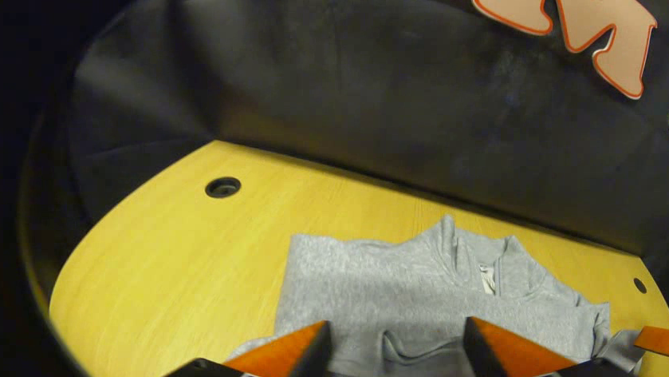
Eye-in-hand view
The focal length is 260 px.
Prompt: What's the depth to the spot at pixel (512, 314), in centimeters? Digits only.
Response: 18.7

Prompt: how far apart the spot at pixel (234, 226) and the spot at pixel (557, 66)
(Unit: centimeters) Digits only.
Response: 46.4

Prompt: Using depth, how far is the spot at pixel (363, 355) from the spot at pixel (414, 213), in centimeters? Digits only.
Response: 23.5

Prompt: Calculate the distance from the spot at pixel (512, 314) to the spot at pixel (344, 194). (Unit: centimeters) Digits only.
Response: 27.3

